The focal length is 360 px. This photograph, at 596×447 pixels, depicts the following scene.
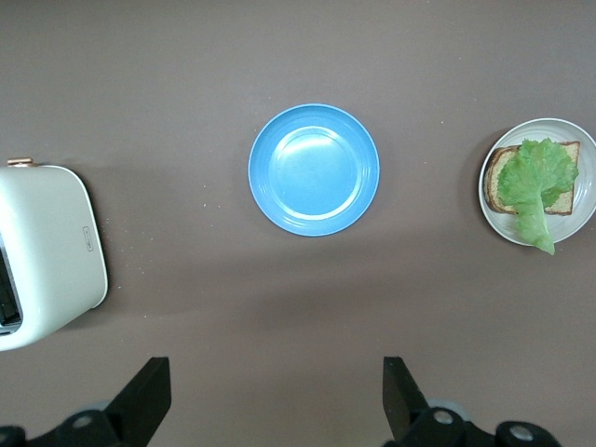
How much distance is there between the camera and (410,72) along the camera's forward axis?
54.9cm

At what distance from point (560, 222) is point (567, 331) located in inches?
7.80

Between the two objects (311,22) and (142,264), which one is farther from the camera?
(142,264)

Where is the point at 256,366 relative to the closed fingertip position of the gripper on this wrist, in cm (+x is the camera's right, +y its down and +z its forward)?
(-6.6, 17.6, 45.3)

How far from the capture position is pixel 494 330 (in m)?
0.615

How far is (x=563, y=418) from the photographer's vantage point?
0.642 metres

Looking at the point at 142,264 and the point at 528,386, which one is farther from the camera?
the point at 528,386

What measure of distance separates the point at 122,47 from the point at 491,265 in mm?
676

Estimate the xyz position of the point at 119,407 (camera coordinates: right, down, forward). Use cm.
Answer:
(-5.8, 5.7, 11.4)

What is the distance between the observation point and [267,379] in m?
0.621

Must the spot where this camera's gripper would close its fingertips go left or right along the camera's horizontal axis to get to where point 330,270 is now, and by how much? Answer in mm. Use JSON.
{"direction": "right", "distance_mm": 58}

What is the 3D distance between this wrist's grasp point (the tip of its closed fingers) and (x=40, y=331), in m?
0.419

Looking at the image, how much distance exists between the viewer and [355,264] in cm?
59.3

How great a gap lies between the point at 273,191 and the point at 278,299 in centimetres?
17.9

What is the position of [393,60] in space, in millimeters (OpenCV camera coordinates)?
(141, -253, 546)

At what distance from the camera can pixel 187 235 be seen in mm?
581

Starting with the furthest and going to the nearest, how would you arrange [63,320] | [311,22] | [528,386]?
[528,386], [311,22], [63,320]

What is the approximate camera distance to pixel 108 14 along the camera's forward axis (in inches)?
20.75

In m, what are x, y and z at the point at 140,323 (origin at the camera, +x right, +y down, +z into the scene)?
(-0.270, 0.161, 0.602)

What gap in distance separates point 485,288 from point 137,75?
2.139 feet

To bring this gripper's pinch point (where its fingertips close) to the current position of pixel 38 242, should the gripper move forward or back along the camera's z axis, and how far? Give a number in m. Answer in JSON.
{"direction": "forward", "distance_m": 0.271}

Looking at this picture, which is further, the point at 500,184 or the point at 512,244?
the point at 512,244

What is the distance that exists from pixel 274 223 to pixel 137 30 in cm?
35.4

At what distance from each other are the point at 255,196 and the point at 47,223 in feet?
0.898

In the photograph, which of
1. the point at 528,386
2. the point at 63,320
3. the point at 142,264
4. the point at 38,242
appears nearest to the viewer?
the point at 38,242

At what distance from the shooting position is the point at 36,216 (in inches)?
17.27

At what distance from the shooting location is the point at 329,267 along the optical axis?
0.593 m
